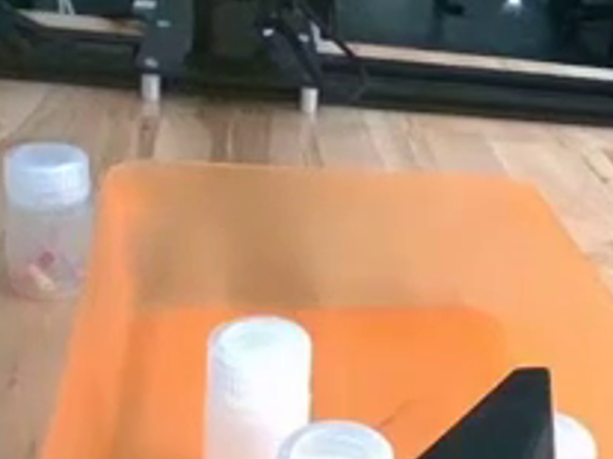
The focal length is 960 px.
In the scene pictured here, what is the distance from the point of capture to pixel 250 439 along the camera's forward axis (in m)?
0.319

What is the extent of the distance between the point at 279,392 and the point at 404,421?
0.091m

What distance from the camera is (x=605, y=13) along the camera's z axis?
3.223 m

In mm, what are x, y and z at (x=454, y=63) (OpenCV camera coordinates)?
(131, -147, 852)

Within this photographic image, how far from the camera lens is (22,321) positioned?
44.3cm

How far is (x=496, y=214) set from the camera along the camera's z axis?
449 mm

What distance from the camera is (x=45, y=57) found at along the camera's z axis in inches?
28.53

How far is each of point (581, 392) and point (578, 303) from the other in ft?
0.123

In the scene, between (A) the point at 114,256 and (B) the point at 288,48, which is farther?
(B) the point at 288,48

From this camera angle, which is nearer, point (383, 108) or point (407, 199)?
point (407, 199)

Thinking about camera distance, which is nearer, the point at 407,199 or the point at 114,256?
the point at 114,256

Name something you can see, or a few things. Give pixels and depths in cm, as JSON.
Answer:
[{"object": "basket", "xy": [176, 303], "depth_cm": 45.8}]

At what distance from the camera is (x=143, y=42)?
2.416 feet

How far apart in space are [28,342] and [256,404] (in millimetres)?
149

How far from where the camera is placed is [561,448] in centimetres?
26.9

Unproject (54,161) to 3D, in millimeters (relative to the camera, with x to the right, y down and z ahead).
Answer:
(-101, -29, 448)

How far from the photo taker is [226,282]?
1.505 feet

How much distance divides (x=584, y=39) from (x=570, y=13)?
0.373 ft
